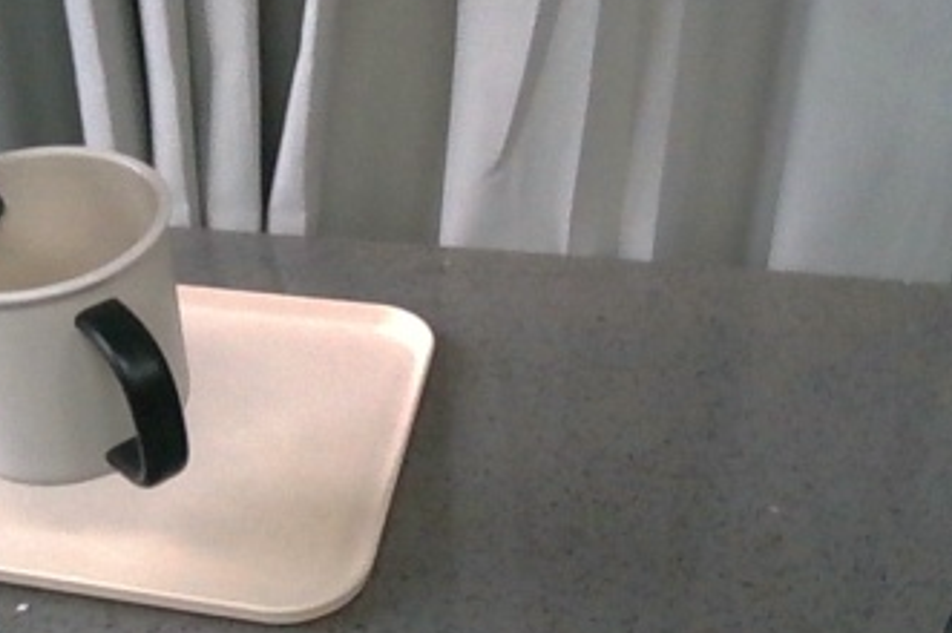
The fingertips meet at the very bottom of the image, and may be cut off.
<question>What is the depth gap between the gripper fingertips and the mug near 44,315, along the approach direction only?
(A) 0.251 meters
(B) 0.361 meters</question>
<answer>A</answer>
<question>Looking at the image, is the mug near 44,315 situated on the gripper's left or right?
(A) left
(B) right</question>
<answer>A</answer>
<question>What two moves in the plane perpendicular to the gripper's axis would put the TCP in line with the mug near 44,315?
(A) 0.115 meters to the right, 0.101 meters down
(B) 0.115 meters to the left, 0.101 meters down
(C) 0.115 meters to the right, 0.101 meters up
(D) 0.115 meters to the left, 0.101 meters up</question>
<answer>B</answer>
